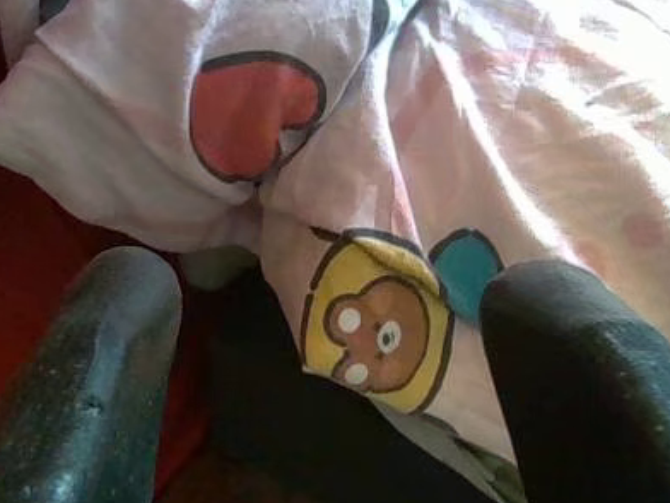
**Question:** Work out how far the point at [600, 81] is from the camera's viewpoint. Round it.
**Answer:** Around 0.30 m.

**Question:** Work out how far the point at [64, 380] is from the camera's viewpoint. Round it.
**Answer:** Around 0.06 m.

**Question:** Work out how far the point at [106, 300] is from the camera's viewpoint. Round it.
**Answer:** Around 0.08 m.

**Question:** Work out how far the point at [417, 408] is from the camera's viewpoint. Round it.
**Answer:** Around 0.30 m.

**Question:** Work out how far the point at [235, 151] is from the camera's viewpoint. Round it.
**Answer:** Around 0.29 m.

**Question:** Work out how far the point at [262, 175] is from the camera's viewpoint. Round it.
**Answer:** Around 0.31 m.

